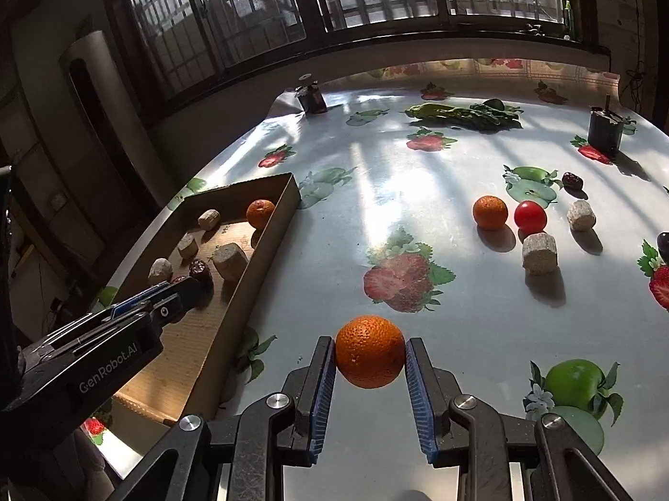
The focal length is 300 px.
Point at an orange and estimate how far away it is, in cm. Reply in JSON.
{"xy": [370, 351], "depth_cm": 11.3}
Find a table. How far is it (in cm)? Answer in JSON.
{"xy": [468, 312], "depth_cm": 20.7}
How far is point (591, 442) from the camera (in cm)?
11.9
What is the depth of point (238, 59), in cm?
131.0
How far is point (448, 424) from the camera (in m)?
0.07
